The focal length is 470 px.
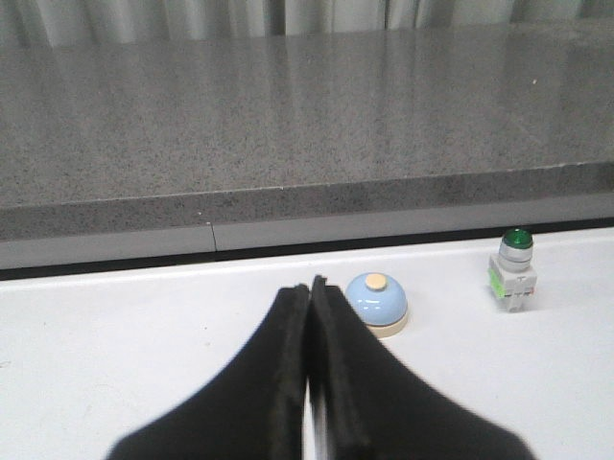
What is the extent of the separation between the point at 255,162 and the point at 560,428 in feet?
1.228

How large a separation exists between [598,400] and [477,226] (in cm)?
21.9

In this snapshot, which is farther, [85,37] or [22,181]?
[85,37]

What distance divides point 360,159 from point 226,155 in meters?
0.155

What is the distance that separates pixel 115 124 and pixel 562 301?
579mm

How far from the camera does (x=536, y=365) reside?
1.325 ft

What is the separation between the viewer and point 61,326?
46.7cm

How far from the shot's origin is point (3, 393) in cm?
40.7

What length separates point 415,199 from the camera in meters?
0.502

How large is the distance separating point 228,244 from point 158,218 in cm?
8.6

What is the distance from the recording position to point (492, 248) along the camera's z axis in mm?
533

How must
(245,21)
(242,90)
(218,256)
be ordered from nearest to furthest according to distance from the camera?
(218,256) < (242,90) < (245,21)

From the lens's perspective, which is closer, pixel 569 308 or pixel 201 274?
pixel 569 308

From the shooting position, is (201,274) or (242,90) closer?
(201,274)

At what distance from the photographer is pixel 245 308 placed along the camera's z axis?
18.77 inches

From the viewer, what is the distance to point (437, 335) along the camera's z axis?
0.437 meters

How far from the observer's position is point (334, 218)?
52.3 centimetres

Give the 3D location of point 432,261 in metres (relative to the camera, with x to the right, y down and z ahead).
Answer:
(0.137, 0.058, 0.521)

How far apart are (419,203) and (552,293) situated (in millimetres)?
156

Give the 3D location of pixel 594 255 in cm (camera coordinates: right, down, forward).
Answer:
(30.9, 5.0, 51.3)

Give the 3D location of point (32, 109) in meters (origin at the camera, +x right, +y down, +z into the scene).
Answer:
(-0.410, -0.147, 0.706)

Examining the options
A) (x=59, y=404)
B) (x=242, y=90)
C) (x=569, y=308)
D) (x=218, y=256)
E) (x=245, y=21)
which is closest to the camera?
(x=59, y=404)

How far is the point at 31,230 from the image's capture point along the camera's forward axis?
48.9 cm
